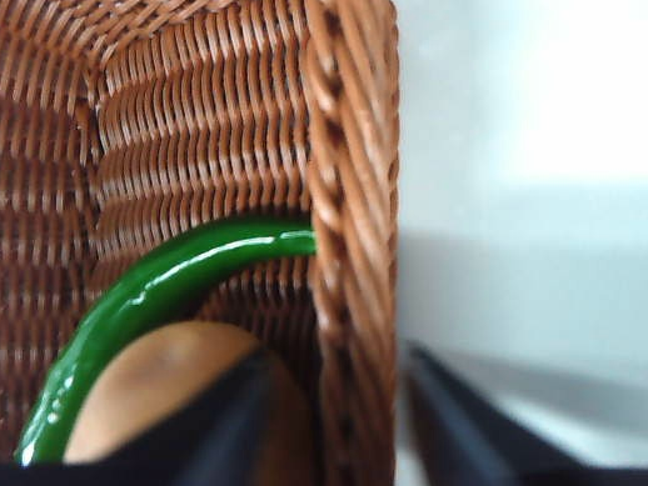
Question: How far would the fingers have to move in a straight line to touch the basket at <349, 150>?
Answer: roughly 5.0 centimeters

